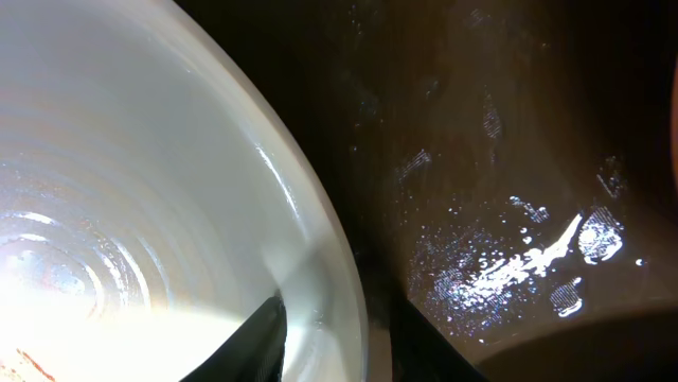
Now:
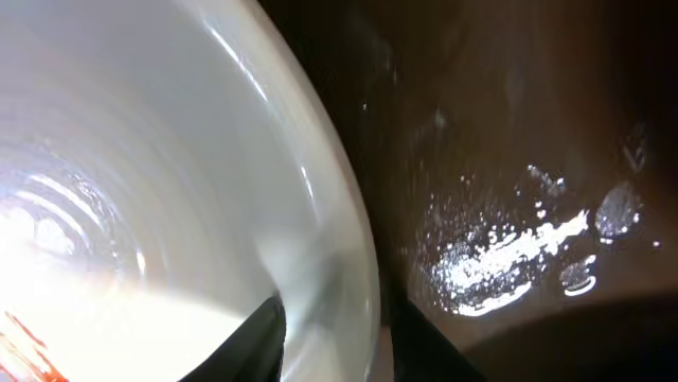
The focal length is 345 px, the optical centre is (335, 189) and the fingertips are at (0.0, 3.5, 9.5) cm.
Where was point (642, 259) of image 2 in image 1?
[626, 278]
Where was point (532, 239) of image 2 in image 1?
[520, 263]
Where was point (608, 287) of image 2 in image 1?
[597, 307]
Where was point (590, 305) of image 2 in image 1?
[582, 324]
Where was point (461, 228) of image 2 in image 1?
[452, 256]
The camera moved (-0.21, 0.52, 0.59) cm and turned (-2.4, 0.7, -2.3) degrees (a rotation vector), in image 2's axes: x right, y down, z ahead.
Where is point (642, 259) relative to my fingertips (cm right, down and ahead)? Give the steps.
Match in image 1: (626, 278)
Lens distortion: small
Without the rotation = (626, 278) rotated by (2.4, -0.7, 2.3) degrees = (612, 273)
Parallax in x = 612 - 642 = -30 px
Pixels from centre = 612 - 335 = 277 px
Depth = (focal length * move right - pixels from centre * move ahead) / parallax = (345 * (-0.21) - 277 * 0.59) / (-30) = (-72.45 - 163.43) / (-30) = -235.88 / (-30) = 7.9 cm
Right of the camera = (x - centre x) * depth / focal length = (642 - 335) * 7.9 / 345 = 7.0 cm
Down from the camera = (y - centre y) * depth / focal length = (259 - 189) * 7.9 / 345 = 1.6 cm
From the fingertips = (right, down, depth) - fingertips = (7.0, 1.6, 7.9) - (0.0, 3.5, 9.5) = (7.0, -1.9, -1.6) cm
Would the fingertips close on that exact spot? no
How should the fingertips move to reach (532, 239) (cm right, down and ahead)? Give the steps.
Match in image 1: (520, 263)
Lens distortion: small
Without the rotation = (520, 263) rotated by (2.4, -0.7, 2.3) degrees = (510, 255)
Parallax in x = 510 - 532 = -22 px
Pixels from centre = 510 - 335 = 175 px
Depth = (focal length * move right - pixels from centre * move ahead) / parallax = (345 * (-0.21) - 175 * 0.59) / (-22) = (-72.45 - 103.25) / (-22) = -175.7 / (-22) = 8.0 cm
Right of the camera = (x - centre x) * depth / focal length = (532 - 335) * 8.0 / 345 = 4.6 cm
Down from the camera = (y - centre y) * depth / focal length = (239 - 189) * 8.0 / 345 = 1.2 cm
From the fingertips = (right, down, depth) - fingertips = (4.6, 1.2, 8.0) - (0.0, 3.5, 9.5) = (4.6, -2.3, -1.5) cm
Would the fingertips close on that exact spot? no
